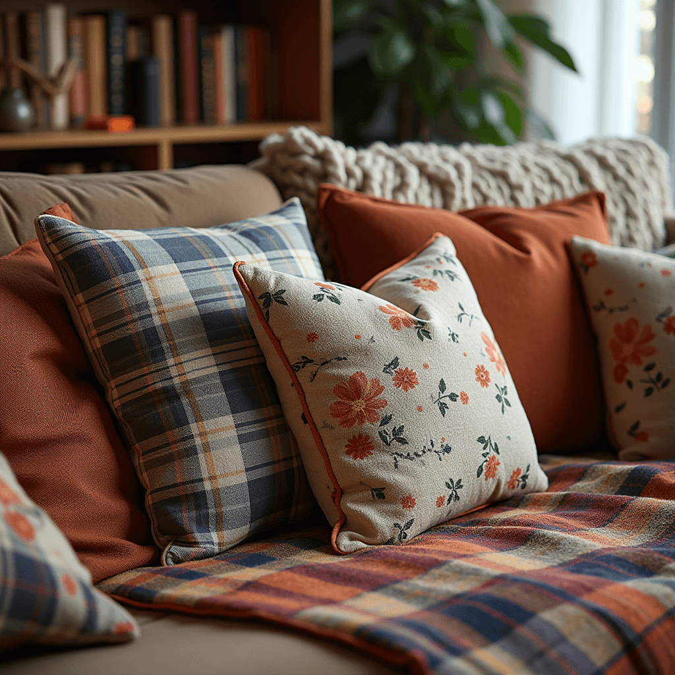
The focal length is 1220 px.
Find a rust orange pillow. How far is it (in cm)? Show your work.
Position in the image: (501, 288)
Opposite edges: (323, 185), (602, 410)
Apparent size = √((602 − 323)² + (410 − 185)²) = 358 px
True size ≈ 58.6 cm
Depth = focal length × true size ÷ apparent size = 1220 × 58.6 ÷ 358 = 199.7 cm
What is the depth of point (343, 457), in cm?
160.4
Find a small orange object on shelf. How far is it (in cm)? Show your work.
Position in the image: (110, 122)
Opposite edges: (84, 122), (135, 123)
Apparent size = √((135 − 84)² + (123 − 122)²) = 51 px
True size ≈ 11.7 cm
Depth = focal length × true size ÷ apparent size = 1220 × 11.7 ÷ 51 = 279.9 cm
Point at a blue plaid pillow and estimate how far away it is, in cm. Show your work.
Position in the image: (190, 368)
Opposite edges: (149, 231), (238, 541)
Apparent size = √((238 − 149)² + (541 − 231)²) = 323 px
True size ≈ 42.9 cm
Depth = focal length × true size ÷ apparent size = 1220 × 42.9 ÷ 323 = 162.0 cm
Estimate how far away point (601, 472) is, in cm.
184.5
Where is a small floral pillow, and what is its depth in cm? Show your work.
Position in the image: (394, 395)
Opposite edges: (240, 262), (475, 505)
Apparent size = √((475 − 240)² + (505 − 262)²) = 338 px
True size ≈ 45.4 cm
Depth = focal length × true size ÷ apparent size = 1220 × 45.4 ÷ 338 = 163.9 cm
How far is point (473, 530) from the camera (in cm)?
166.4
